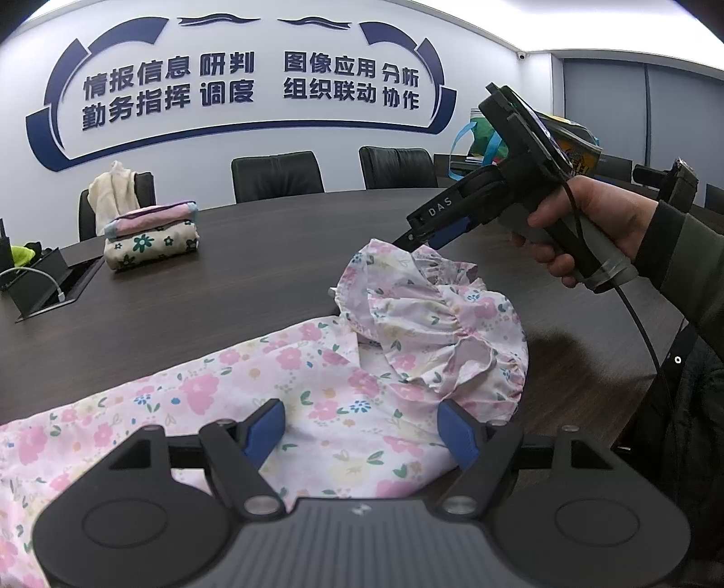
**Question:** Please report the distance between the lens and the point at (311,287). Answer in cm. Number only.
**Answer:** 33.0

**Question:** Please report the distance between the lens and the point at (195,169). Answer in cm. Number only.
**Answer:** 212.2

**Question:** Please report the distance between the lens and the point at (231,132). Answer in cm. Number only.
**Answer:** 213.9

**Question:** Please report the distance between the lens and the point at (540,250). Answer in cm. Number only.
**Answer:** 25.2

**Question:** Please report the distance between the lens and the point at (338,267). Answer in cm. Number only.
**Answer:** 38.3

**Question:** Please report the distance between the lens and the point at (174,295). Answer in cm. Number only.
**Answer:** 32.2

